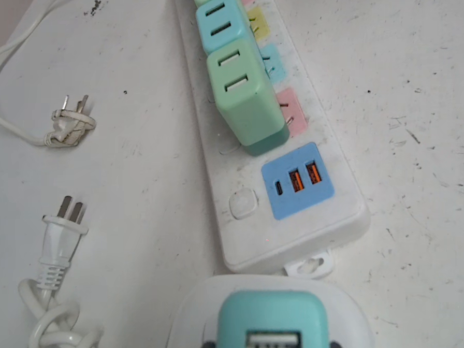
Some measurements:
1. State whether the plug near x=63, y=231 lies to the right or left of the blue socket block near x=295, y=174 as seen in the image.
left
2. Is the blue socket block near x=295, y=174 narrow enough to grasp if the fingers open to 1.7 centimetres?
nope
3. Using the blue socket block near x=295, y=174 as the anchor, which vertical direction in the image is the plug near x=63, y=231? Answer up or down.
down
